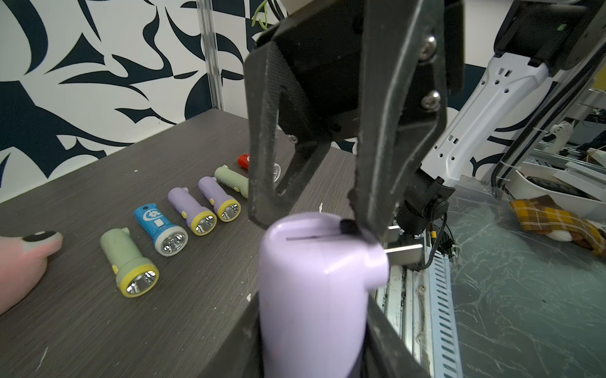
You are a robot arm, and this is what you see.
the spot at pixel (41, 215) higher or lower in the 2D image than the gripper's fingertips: higher
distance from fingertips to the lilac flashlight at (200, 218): 354 millimeters
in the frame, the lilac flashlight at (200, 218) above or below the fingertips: above
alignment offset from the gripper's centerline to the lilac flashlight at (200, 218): left: 198 millimeters, down: 144 millimeters
